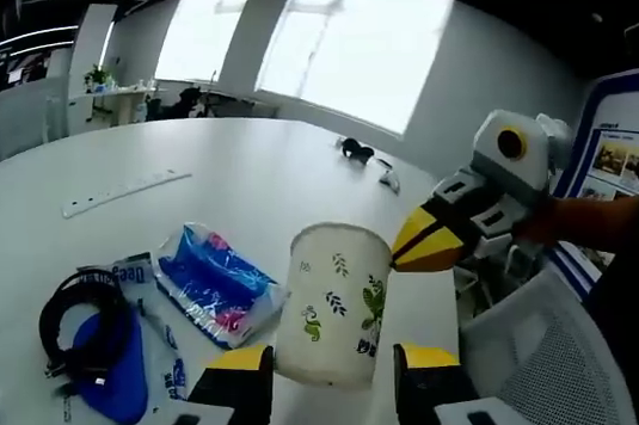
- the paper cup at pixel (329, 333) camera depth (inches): 4.4
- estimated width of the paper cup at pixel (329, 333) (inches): 1.9
